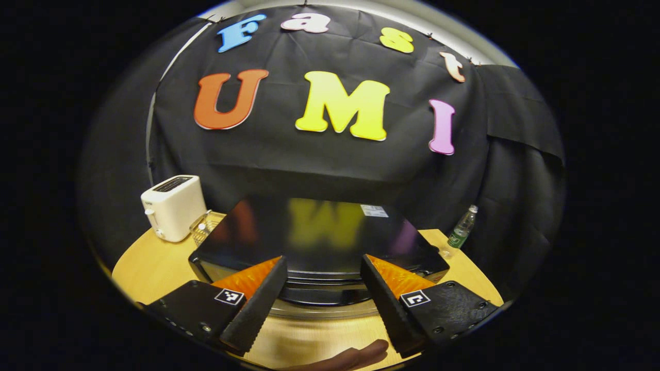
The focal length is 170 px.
Measured from the camera, the oven located at 319,242 is 192 mm away.
The camera sees the handle located at 325,296 at a depth of 138 mm.
The spot at pixel 264,187 has a depth from the camera of 564 mm.
The distance of the oven located at 319,242 from the spot at pixel 331,296 is about 78 mm.
Seen from the camera, the spot at pixel 425,114 lies at a depth of 541 mm.
